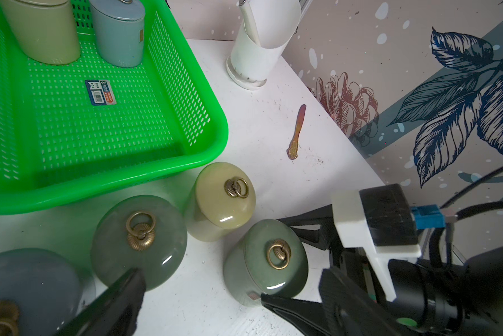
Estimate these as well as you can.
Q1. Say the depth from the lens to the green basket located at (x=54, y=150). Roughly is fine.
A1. 25 cm

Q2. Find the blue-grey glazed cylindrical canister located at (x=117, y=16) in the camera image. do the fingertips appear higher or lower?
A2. lower

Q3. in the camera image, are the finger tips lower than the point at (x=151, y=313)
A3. no

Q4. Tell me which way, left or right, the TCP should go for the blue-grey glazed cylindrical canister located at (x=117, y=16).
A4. left

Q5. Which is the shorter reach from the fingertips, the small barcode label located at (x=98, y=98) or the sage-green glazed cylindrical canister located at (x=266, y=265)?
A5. the sage-green glazed cylindrical canister

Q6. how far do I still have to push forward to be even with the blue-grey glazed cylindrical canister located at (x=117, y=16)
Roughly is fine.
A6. 30 cm

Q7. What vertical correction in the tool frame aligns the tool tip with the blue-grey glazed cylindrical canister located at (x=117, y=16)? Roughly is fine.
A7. 15 cm up

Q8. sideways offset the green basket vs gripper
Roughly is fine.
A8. 24 cm left

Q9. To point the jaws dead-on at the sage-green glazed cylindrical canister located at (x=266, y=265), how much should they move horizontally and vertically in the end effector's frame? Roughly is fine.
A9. 3 cm right; 9 cm down

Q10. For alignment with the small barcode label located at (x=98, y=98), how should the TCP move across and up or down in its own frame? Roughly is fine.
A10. 22 cm left; 4 cm up

